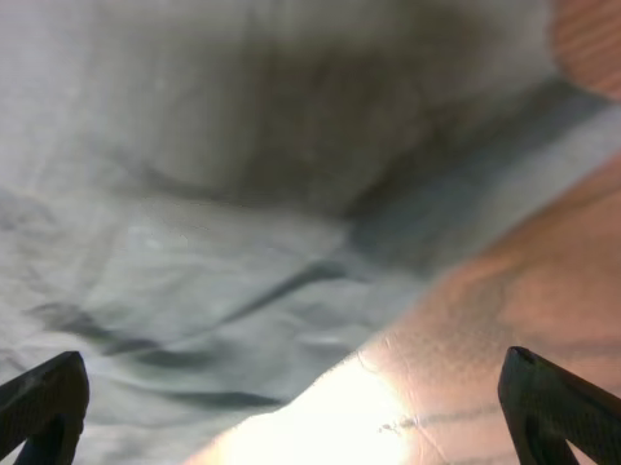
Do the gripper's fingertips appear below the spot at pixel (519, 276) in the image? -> yes
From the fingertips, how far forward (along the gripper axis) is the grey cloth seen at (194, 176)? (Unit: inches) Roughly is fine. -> 4 in
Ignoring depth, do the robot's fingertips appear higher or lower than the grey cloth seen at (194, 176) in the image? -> lower
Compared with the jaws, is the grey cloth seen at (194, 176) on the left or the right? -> left
